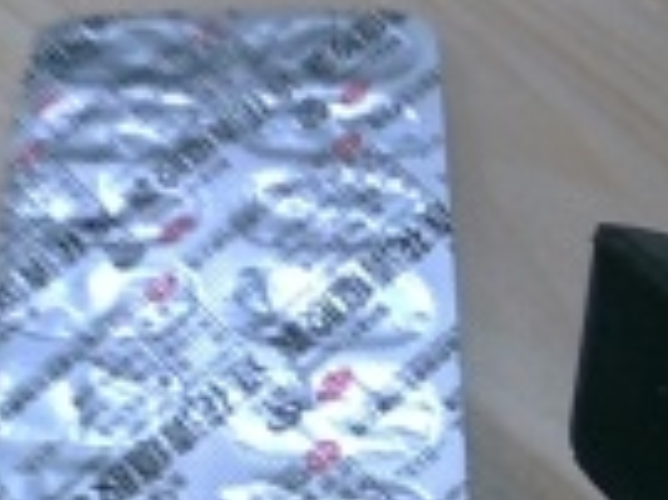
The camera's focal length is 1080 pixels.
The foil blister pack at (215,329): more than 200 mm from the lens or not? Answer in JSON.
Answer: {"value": false}
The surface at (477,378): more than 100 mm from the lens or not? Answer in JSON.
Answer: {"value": true}
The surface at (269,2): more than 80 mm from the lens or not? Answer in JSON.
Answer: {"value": true}
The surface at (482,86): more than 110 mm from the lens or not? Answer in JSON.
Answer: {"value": true}
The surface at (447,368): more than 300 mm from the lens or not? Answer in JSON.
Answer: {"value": false}
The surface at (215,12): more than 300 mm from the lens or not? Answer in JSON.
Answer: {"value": false}
